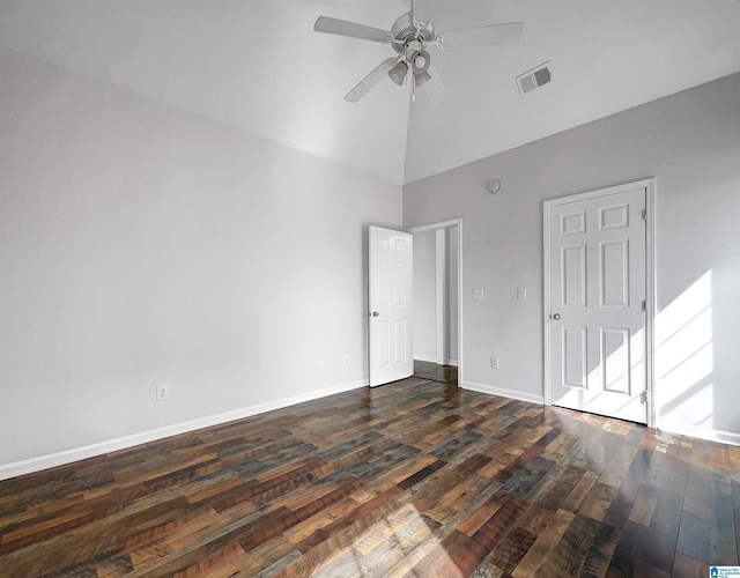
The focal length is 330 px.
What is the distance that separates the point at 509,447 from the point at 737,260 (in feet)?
7.37

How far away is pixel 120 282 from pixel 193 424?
1369 millimetres

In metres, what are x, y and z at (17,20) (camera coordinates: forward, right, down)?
(2.14, -2.27, -1.74)

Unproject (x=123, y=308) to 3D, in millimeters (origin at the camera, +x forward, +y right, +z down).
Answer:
(2641, -1964, 152)

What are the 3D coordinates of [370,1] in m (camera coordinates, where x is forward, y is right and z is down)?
(2.66, 0.00, -2.30)

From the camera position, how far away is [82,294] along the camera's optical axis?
248 centimetres

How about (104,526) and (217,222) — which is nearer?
(104,526)

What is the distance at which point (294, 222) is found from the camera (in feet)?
12.2

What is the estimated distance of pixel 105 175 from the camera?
259 centimetres

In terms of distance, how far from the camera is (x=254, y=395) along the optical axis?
337 centimetres

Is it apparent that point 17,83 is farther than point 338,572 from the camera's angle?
Yes

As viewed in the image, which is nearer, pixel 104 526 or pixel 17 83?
pixel 104 526

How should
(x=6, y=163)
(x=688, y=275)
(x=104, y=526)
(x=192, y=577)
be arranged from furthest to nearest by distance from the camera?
1. (x=688, y=275)
2. (x=6, y=163)
3. (x=104, y=526)
4. (x=192, y=577)

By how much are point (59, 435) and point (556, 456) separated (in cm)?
358

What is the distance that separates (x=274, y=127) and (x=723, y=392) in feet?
14.9

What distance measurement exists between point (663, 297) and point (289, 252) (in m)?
3.53

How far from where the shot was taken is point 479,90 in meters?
3.34

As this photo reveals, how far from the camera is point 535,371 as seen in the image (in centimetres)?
360

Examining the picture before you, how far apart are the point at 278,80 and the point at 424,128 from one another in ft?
5.89

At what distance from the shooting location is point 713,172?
2.63m

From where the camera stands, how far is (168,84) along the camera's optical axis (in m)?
2.75

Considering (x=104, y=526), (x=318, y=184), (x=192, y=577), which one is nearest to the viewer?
(x=192, y=577)

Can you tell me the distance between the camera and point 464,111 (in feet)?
11.8
